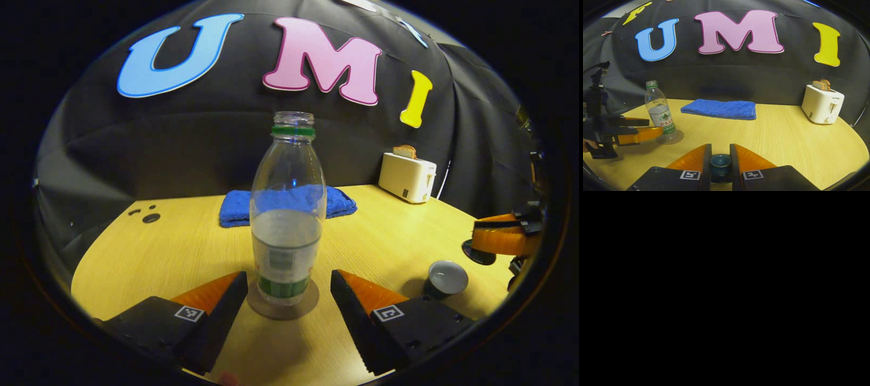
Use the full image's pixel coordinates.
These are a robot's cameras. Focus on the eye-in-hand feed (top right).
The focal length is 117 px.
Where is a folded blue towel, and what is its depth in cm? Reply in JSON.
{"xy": [719, 109], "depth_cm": 50.8}
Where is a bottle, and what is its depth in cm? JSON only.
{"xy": [660, 111], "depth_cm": 27.3}
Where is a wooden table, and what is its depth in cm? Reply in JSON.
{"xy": [777, 141], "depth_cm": 30.8}
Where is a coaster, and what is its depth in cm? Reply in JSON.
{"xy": [675, 137], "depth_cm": 33.8}
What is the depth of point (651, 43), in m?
0.519
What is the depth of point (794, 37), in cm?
35.3
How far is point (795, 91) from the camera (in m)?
0.506
